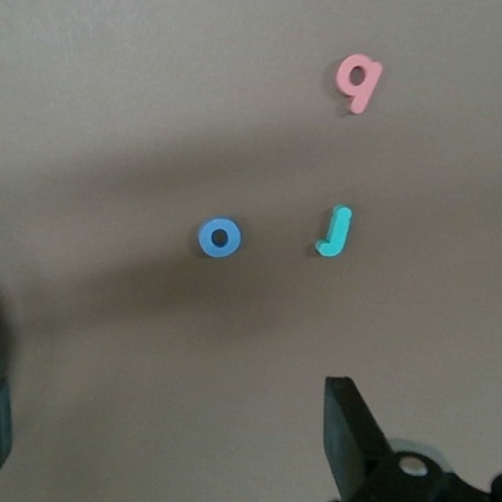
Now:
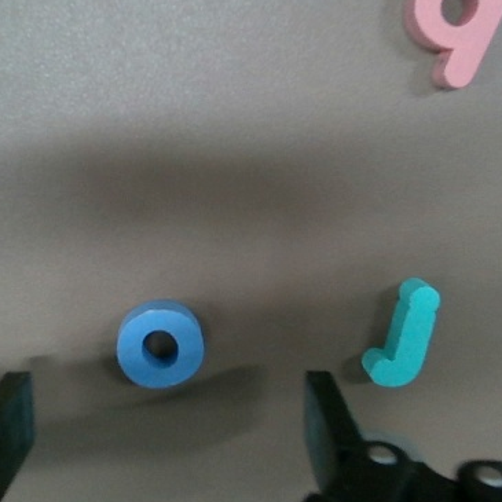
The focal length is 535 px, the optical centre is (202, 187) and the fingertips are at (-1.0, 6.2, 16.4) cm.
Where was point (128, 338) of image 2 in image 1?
[204, 234]
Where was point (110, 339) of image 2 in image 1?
[194, 235]
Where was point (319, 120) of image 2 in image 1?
[293, 129]
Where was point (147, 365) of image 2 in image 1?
[214, 246]
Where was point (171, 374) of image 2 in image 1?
[225, 250]
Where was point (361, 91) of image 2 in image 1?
[313, 114]
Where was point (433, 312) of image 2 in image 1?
[348, 220]
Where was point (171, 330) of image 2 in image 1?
[224, 229]
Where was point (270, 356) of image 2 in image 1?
[271, 242]
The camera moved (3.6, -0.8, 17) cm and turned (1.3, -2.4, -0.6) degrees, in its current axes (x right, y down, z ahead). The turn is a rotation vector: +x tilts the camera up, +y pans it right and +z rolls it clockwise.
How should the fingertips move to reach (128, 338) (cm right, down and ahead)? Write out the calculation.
Match in image 1: (204, 234)
Lens distortion: small
Without the rotation = (204, 234) rotated by (-1.3, 2.4, 0.6) degrees = (226, 246)
Parallax in x = 226 − 128 = 98 px
Pixels from centre = 226 − 202 = 24 px
Depth = (focal length × move right − pixels from centre × move ahead) ÷ parallax = (535 × 3.6 − 24 × 17) ÷ 98 = (1926 − 408) ÷ 98 = 1518 ÷ 98 = 15.5 cm
Right of the camera = (x − centre x) × depth ÷ focal length = (128 − 202) × 15.5 ÷ 535 = -2.1 cm
Down from the camera = (y − centre y) × depth ÷ focal length = (338 − 187) × 15.5 ÷ 535 = 4.4 cm
Offset = (right, down, depth) − fingertips = (-2.1, 4.4, 15.5) − (-1.0, 6.2, 16.4) = (-1.1, -1.8, -0.9) cm
Between the fingers? no
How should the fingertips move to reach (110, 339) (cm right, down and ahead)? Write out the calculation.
Match in image 1: (194, 235)
Lens distortion: small
Without the rotation = (194, 235) rotated by (-1.3, 2.4, 0.6) degrees = (216, 247)
Parallax in x = 216 − 110 = 106 px
Pixels from centre = 216 − 202 = 14 px
Depth = (focal length × move right − pixels from centre × move ahead) ÷ parallax = (535 × 3.6 − 14 × 17) ÷ 106 = (1926 − 238) ÷ 106 = 1688 ÷ 106 = 15.9 cm
Right of the camera = (x − centre x) × depth ÷ focal length = (110 − 202) × 15.9 ÷ 535 = -2.7 cm
Down from the camera = (y − centre y) × depth ÷ focal length = (339 − 187) × 15.9 ÷ 535 = 4.5 cm
Offset = (right, down, depth) − fingertips = (-2.7, 4.5, 15.9) − (-1.0, 6.2, 16.4) = (-1.7, -1.7, -0.5) cm
Between the fingers? maybe
